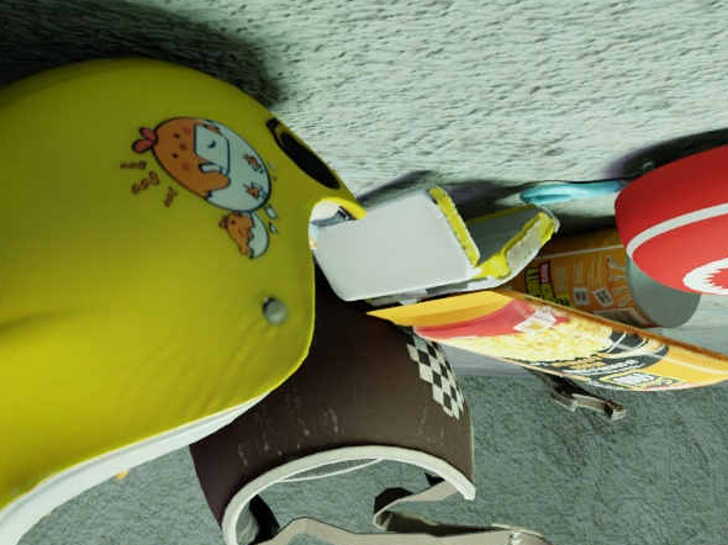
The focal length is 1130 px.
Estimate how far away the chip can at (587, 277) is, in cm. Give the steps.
Edges: (533, 259), (698, 307)
Physical size across the view ≈ 13.1 cm
Size in the image = √((698 - 533)² + (307 - 259)²) = 172 px
Distance from the camera = focal length × physical size / size in the image = 1130 × 13.1 / 172 = 86.1 cm
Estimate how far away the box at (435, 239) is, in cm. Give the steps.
Edges: (315, 259), (557, 223)
Physical size across the view ≈ 16.3 cm
Size in the image = √((557 - 315)² + (259 - 223)²) = 245 px
Distance from the camera = focal length × physical size / size in the image = 1130 × 16.3 / 245 = 75.2 cm
